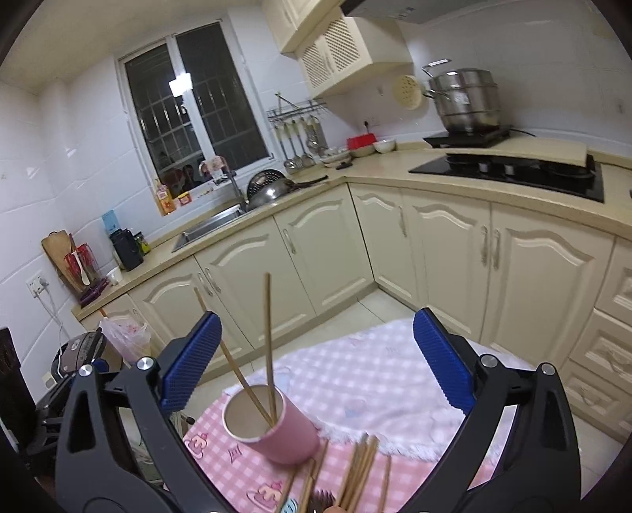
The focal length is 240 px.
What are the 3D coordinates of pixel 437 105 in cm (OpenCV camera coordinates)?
(46.4, -53.7, 76.3)

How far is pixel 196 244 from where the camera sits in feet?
3.369

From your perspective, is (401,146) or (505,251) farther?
(401,146)

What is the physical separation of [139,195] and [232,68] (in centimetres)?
112.4

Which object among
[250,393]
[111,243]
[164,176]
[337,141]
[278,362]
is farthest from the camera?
[337,141]

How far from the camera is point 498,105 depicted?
614 millimetres

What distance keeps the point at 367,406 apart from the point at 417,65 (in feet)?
4.930

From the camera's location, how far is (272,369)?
0.235 meters

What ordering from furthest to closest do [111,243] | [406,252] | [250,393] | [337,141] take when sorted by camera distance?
1. [337,141]
2. [111,243]
3. [406,252]
4. [250,393]

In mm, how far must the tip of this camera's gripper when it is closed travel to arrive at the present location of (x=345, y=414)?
245

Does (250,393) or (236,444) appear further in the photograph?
(236,444)

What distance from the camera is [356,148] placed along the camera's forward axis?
164.6cm

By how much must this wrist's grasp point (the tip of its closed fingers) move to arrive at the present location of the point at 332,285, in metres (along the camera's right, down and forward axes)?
(0.082, 0.209, 1.276)

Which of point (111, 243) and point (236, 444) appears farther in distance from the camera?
point (111, 243)

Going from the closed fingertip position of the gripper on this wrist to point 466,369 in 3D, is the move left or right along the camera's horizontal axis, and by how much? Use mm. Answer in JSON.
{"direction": "right", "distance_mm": 49}

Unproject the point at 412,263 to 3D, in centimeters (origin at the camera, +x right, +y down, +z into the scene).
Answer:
(43.6, 9.5, 106.6)

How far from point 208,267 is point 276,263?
1.123ft

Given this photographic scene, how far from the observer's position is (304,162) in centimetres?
169.8

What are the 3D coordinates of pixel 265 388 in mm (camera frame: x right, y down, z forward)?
(-62, 168, 243)

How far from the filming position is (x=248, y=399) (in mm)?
241

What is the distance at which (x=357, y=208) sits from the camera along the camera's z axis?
1299mm

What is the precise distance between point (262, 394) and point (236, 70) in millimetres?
1927

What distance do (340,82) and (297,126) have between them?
0.482 meters

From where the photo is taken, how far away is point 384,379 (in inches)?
11.98

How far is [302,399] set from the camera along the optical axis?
314 mm

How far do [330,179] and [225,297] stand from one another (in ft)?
2.658

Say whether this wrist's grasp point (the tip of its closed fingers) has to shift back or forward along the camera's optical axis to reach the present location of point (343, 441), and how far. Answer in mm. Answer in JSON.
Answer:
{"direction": "forward", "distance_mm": 105}
